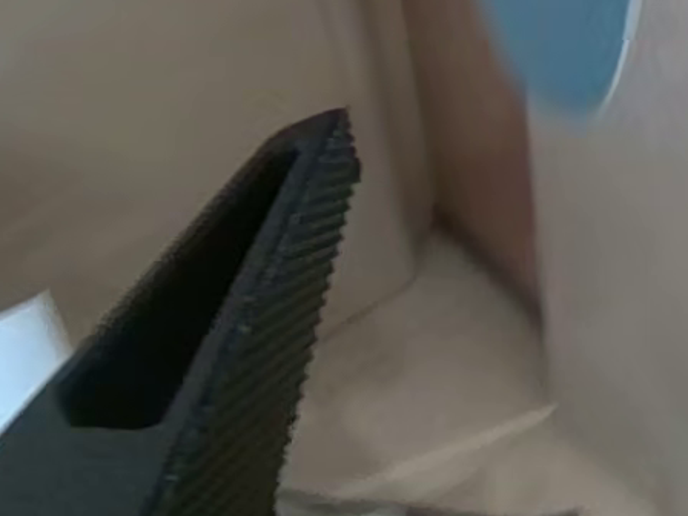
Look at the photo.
depth reading for the surface at (x=298, y=89) ... 1000 mm
the surface at (x=630, y=249) depth from viewpoint ... 745 mm
measured distance the surface at (x=97, y=260) to the surface at (x=62, y=174) ... 98 mm
sensor-to-surface at (x=97, y=260) distance ... 981 mm
the surface at (x=556, y=358) distance from viewpoint ... 977 mm
the surface at (x=71, y=183) distance from lens ... 924 mm
depth of the surface at (x=433, y=224) ... 1252 mm
